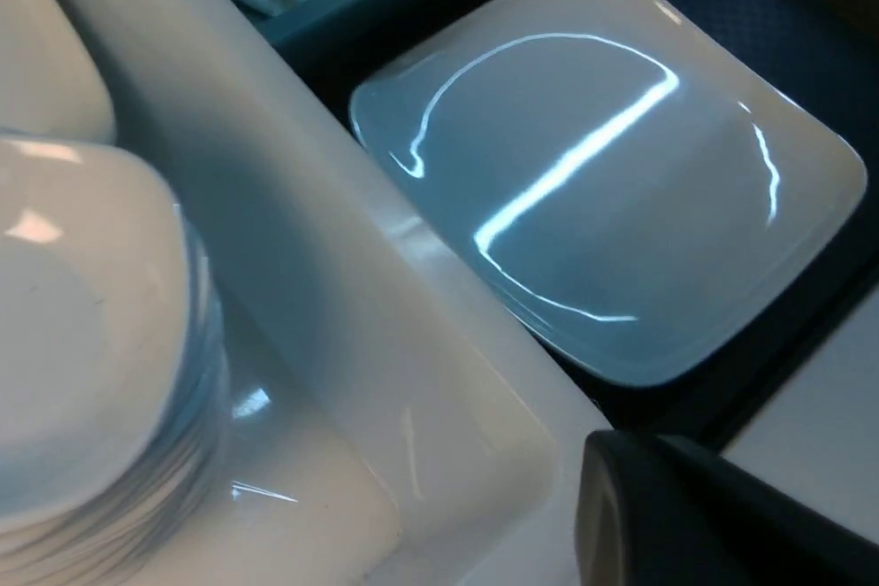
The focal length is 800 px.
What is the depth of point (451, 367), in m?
0.27
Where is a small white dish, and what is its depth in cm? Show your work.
Position in the image: (629, 181)
Opposite edges: (467, 16), (761, 310)
Size in pixels = √((761 − 467)² + (310 − 16)²) = 416 px
True size ≈ 24.0 cm
Distance from the camera = focal length × true size ÷ size in pixels = 800 × 24.0 ÷ 416 = 46.2 cm
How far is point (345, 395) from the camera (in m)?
0.35
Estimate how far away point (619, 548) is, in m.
0.08
